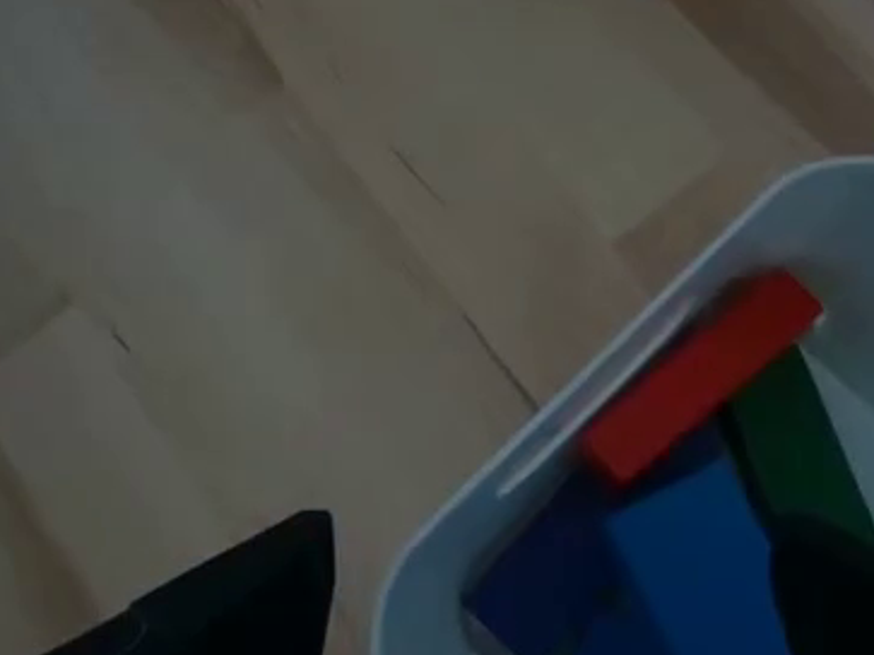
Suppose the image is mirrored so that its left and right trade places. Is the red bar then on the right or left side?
left
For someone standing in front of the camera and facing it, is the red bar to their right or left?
left
